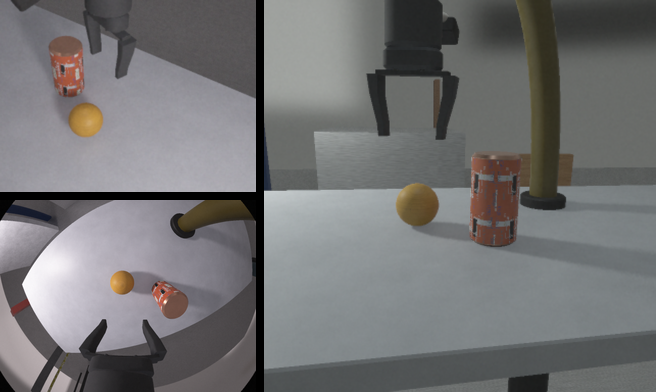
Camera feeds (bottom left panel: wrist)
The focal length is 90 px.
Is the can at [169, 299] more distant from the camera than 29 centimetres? No
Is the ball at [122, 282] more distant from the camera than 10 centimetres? Yes
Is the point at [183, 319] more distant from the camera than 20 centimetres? Yes
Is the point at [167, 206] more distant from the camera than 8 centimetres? Yes
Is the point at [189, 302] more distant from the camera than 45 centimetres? No
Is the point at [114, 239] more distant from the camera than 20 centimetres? Yes
